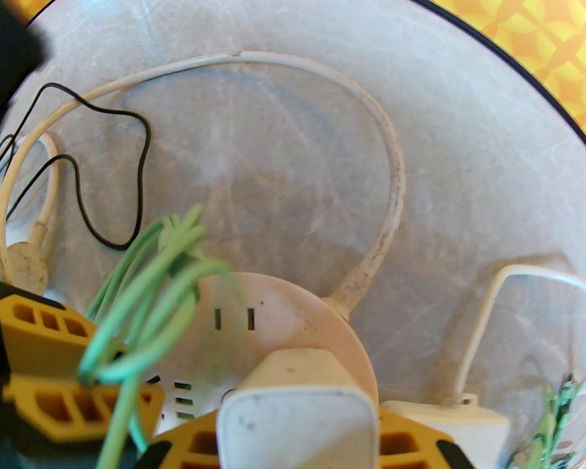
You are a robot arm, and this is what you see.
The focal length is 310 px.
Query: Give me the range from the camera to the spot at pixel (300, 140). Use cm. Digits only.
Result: 16.9
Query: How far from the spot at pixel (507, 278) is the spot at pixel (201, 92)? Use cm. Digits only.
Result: 23.6
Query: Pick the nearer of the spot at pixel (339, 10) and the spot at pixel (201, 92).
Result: spot at pixel (201, 92)
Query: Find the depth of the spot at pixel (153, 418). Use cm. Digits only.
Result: 7.7
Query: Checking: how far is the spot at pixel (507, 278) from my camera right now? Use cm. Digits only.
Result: 16.7
